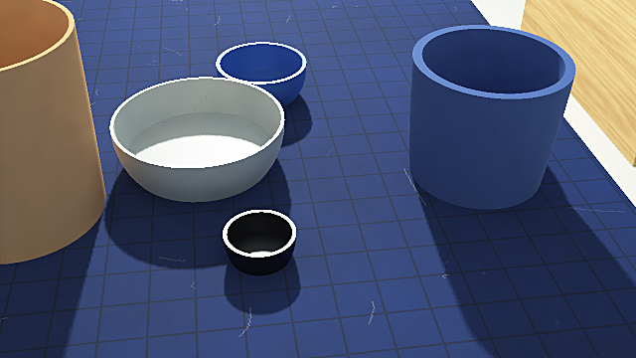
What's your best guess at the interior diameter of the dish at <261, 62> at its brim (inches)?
1.9in
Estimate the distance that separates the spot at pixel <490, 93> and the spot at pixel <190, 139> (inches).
6.3in
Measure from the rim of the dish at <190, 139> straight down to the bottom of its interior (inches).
0.8in
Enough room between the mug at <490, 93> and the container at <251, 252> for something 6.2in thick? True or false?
false
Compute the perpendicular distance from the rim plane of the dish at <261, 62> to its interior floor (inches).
0.6in
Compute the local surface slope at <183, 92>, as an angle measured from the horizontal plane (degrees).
83°
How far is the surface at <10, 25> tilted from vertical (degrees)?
0°
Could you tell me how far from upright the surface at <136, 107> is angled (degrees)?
6°
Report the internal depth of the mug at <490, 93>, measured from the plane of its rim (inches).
2.3in
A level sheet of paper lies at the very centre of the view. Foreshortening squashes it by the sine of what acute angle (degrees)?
36°
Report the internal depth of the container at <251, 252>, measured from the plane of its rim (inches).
0.4in
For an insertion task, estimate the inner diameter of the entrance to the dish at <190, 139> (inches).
3.3in
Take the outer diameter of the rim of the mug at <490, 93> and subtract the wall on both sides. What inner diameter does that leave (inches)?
2.6in
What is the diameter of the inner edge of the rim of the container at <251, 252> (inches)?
1.1in
